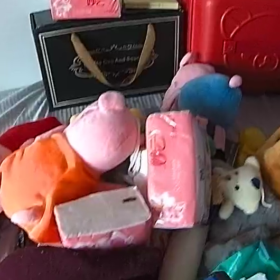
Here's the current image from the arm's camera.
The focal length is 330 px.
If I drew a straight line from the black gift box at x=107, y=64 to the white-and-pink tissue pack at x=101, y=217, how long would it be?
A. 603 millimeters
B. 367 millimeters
B
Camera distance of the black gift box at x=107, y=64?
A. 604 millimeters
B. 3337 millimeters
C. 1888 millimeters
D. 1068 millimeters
A
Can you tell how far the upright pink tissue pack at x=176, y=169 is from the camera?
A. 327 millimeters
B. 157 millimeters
A
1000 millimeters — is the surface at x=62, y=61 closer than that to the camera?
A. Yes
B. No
A
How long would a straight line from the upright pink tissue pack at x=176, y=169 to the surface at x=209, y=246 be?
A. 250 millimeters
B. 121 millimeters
B
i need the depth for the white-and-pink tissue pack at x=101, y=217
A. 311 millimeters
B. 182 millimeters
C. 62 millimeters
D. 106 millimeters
A
